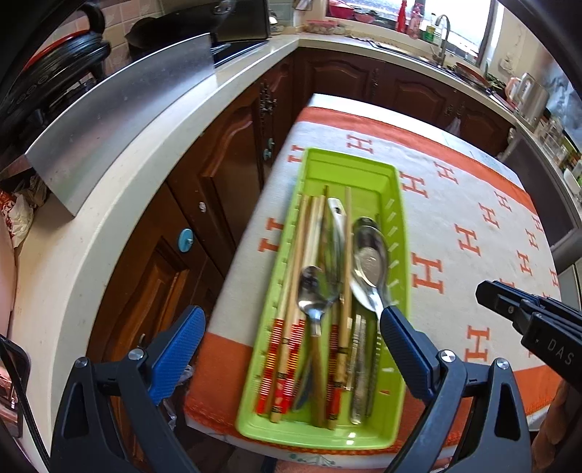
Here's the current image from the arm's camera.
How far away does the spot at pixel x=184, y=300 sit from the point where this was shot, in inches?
14 in
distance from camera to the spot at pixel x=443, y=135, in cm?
41 cm
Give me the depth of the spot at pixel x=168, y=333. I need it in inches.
3 in
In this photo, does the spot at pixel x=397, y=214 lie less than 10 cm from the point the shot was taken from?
no
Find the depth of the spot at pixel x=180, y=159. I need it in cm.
26 cm
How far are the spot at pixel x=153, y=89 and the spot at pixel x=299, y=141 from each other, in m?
0.24 m
